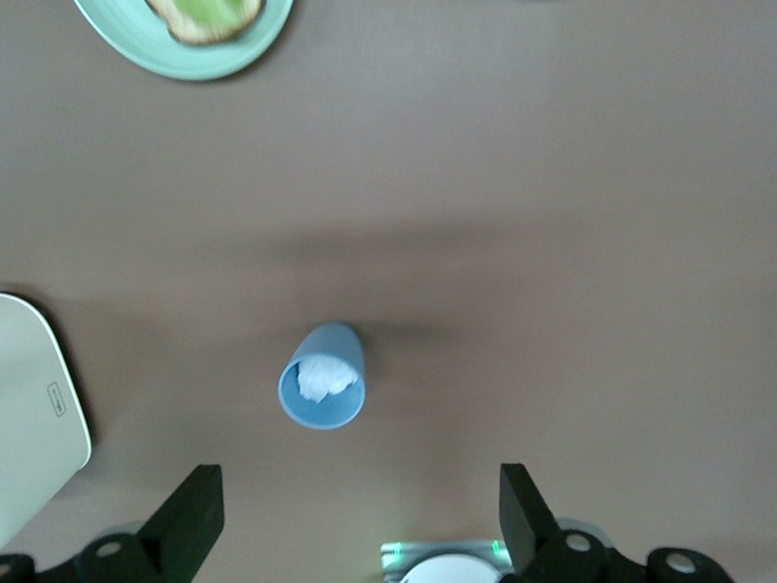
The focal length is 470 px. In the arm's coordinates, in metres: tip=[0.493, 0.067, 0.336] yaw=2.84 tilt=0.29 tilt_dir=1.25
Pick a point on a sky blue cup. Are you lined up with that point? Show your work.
Sky blue cup: at (335, 340)
Going straight down, the gripper lands at: (383, 233)
Offset right in the image ≈ -0.047 m
Offset up in the image ≈ -0.093 m
Image right, in the arm's axes = (cos(yaw), sin(yaw)) = (cos(2.84), sin(2.84)) = (-0.955, 0.297)
Image up, in the arm's axes = (-sin(yaw), cos(yaw)) = (-0.297, -0.955)
Move = offset right × image right + offset up × image up = -0.047 × (-0.955, 0.297) + (-0.093) × (-0.297, -0.955) = (0.073, 0.075) m
Target = tip + move = (0.493, 0.067) + (0.073, 0.075) = (0.566, 0.142) m
Distance to move = √(0.073² + 0.075²) = 0.105 m
Lined up (within 0.02 m)? 0.105 ≥ 0.02, so no
